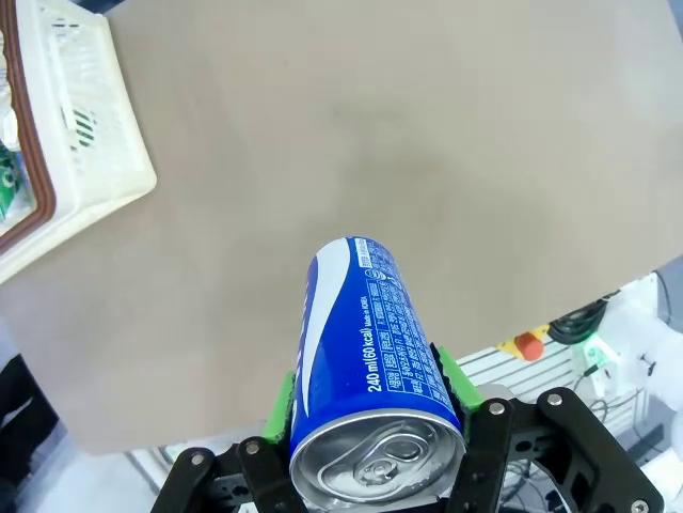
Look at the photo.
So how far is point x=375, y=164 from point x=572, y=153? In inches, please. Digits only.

10.1

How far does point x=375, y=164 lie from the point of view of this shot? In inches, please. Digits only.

16.6

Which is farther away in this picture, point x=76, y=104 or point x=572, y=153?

point x=572, y=153

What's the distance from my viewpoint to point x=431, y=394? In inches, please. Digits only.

3.7

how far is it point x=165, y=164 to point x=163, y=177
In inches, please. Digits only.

0.7

